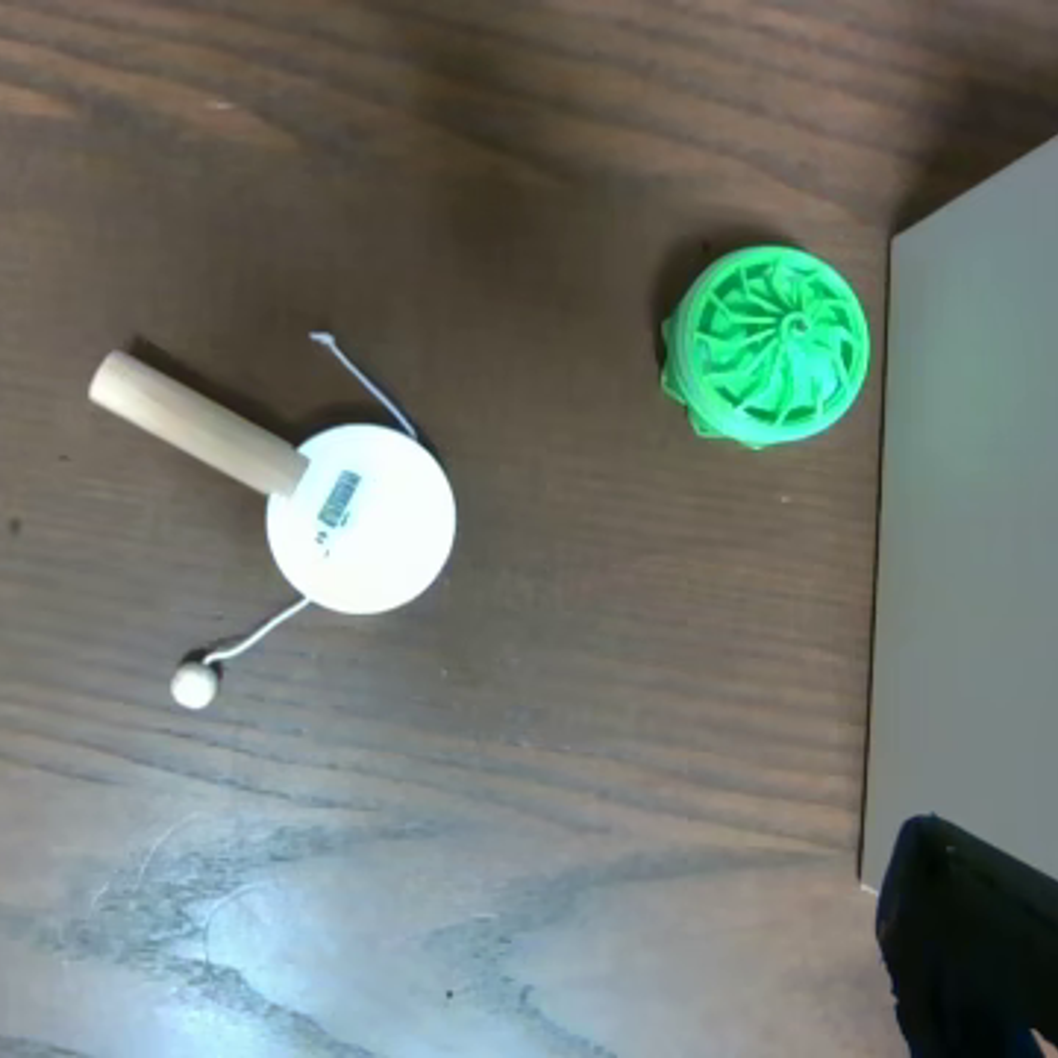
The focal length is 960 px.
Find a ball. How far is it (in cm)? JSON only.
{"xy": [771, 348], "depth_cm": 24.5}
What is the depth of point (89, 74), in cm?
26.6
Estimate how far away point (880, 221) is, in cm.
27.7
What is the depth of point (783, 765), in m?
0.267
